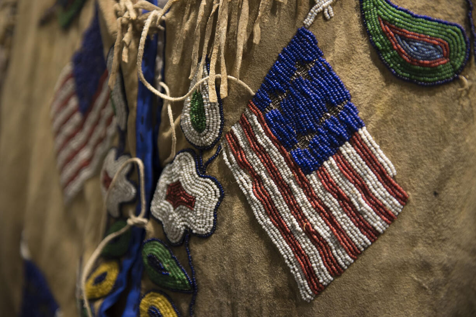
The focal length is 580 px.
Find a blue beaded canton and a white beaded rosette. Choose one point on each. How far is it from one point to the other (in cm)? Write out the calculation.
Blue beaded canton: at (306, 103), depth: about 25.7 cm
White beaded rosette: at (185, 198), depth: about 27.7 cm
Offset across the image: about 7.0 cm
Depth offset = 27.7 - 25.7 = 2.0 cm
Distance = sqrt(offset across the image^2 + depth offset^2) = sqrt(7.0^2 + 2.0^2) = 7.3 cm
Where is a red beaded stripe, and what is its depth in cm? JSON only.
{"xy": [305, 185], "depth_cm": 25.9}
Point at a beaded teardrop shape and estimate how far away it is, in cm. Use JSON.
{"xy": [202, 115], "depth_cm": 27.3}
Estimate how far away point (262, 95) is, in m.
0.264
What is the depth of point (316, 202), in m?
0.259
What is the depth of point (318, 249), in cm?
25.9
